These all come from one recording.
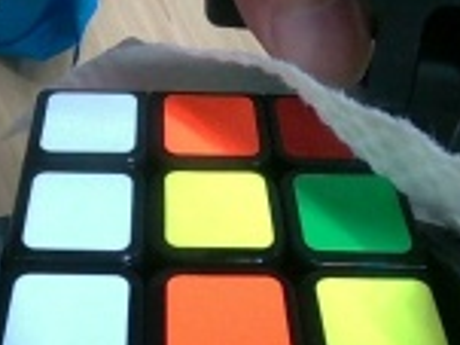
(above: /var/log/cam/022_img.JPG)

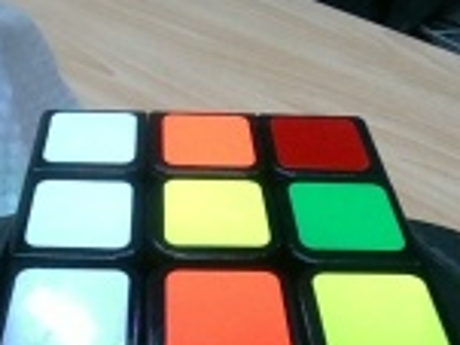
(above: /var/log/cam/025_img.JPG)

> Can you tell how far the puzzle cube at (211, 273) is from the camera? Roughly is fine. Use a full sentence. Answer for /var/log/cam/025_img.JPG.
The range from the camera to the puzzle cube at (211, 273) is 8 centimetres.
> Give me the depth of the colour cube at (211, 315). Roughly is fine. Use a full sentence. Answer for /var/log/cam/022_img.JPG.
The range from the camera to the colour cube at (211, 315) is 8 centimetres.
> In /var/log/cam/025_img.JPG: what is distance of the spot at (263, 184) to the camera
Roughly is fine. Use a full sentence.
The spot at (263, 184) appears at a camera distance of 9 centimetres.
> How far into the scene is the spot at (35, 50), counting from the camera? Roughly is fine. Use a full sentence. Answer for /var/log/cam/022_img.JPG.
In camera coordinates, the spot at (35, 50) has a depth of 26 centimetres.
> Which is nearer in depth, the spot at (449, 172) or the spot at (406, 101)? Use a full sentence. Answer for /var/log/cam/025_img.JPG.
Measured from the camera, the closer of the spot at (449, 172) and the spot at (406, 101) is the spot at (449, 172).
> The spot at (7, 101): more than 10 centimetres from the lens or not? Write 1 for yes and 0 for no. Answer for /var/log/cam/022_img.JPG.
1
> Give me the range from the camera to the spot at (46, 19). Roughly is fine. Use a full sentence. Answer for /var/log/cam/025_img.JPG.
The photo places the spot at (46, 19) at a depth of 47 centimetres.
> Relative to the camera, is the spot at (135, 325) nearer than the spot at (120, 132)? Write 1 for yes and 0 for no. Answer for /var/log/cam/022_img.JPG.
1
